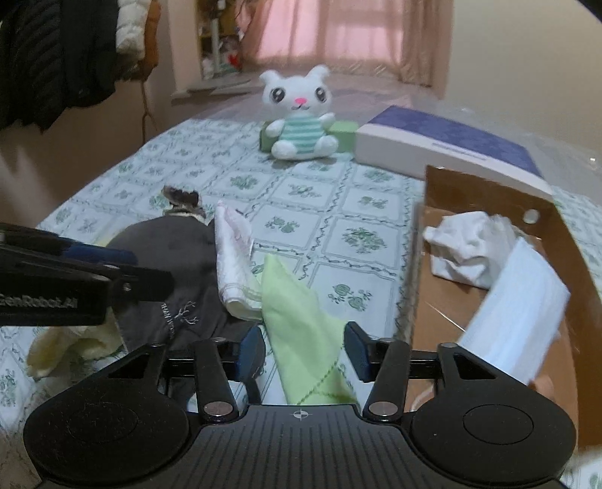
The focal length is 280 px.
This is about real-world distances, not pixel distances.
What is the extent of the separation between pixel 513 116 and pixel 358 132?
105.7 cm

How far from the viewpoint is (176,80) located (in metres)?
1.316

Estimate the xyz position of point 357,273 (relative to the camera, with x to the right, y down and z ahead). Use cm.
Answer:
(5.8, 1.3, 28.2)

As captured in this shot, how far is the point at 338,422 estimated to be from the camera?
0.174 ft

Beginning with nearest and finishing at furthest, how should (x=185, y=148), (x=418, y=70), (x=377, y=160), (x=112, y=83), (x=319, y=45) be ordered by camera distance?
(x=377, y=160) < (x=185, y=148) < (x=112, y=83) < (x=418, y=70) < (x=319, y=45)

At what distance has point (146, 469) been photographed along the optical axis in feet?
0.113

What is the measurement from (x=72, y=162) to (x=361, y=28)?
75.16 inches

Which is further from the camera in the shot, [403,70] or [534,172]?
[403,70]

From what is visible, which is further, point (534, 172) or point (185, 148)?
point (185, 148)

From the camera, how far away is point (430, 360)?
81 millimetres

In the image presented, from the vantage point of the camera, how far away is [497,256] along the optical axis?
236 millimetres

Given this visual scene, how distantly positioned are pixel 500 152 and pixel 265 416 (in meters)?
0.574

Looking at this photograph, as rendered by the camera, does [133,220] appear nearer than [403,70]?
Yes

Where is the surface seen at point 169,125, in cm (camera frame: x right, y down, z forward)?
(-80.9, -84.2, 148.5)

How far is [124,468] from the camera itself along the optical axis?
0.108 feet

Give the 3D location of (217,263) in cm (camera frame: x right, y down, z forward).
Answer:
(-6.8, 0.2, 22.7)

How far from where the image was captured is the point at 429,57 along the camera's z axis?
1295 mm

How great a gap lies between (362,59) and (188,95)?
46.15 inches

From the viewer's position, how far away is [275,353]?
217 millimetres

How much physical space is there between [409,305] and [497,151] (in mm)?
403

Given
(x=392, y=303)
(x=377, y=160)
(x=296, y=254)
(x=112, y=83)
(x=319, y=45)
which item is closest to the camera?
(x=392, y=303)

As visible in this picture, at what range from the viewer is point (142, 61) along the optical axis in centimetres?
77.9
